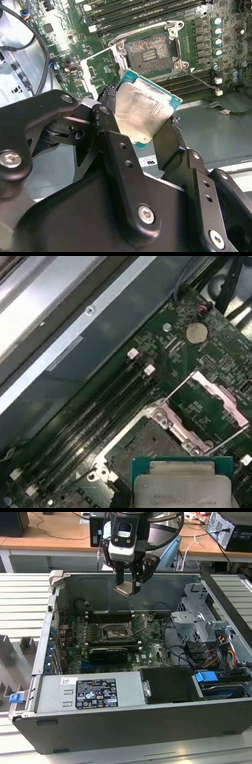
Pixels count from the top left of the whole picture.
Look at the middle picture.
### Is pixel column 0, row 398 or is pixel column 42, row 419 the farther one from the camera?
pixel column 42, row 419

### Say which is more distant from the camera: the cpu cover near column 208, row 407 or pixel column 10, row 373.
the cpu cover near column 208, row 407

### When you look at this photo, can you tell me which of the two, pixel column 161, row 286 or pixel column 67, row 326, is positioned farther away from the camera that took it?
pixel column 161, row 286

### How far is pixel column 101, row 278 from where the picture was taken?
18.2cm

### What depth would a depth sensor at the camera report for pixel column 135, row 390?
32.6cm

